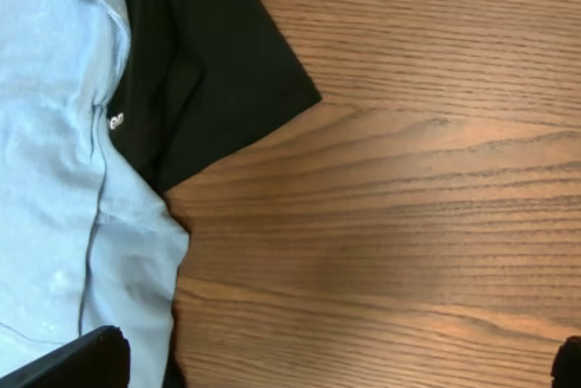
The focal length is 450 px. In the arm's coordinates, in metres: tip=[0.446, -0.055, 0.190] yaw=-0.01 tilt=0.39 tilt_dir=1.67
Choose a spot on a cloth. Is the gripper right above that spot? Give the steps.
Cloth: pixel (43, 248)
Going straight down, the gripper lands at: (356, 226)
Error right in the picture ≈ -0.186 m
Error up in the picture ≈ -0.012 m
Picture right, in the arm's axes = (cos(yaw), sin(yaw)) = (cos(-0.01), sin(-0.01)) = (1.000, -0.010)
Picture up, in the arm's axes = (-sin(yaw), cos(yaw)) = (0.010, 1.000)
Move = error right × picture right + error up × picture up = -0.186 × (1.000, -0.010) + (-0.012) × (0.010, 1.000) = (-0.186, -0.010) m
Target = tip + move = (0.446, -0.055) + (-0.186, -0.010) = (0.260, -0.065) m
Length of the move = √((-0.186)² + (-0.010)²) = 0.186 m
Lined up (within 0.02 m)? 0.186 ≥ 0.02, so no
